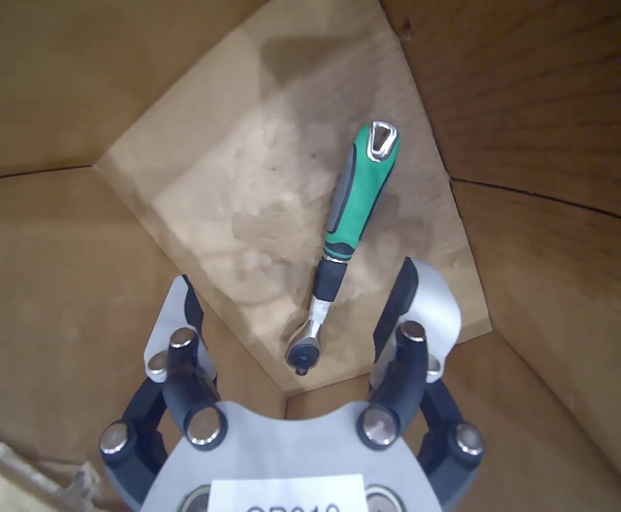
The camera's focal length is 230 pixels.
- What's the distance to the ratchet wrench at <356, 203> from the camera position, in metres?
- 0.152 metres.
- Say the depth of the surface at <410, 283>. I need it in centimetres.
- 9.4 centimetres.
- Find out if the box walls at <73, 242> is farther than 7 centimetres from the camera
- Yes.
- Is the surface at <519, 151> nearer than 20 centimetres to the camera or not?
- Yes.
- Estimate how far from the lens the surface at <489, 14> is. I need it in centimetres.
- 6.7 centimetres.
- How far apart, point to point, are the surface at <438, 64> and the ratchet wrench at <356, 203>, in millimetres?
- 82 millimetres.
